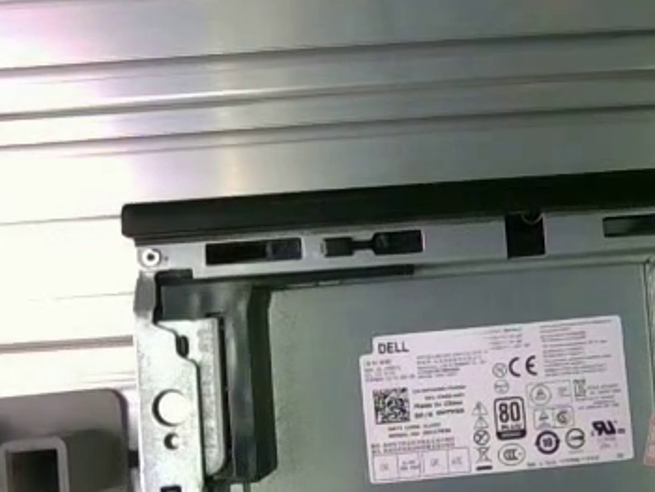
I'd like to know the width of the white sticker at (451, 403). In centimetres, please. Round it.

4 cm

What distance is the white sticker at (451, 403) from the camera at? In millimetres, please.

216 mm

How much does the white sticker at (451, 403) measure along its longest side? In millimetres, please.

77 mm

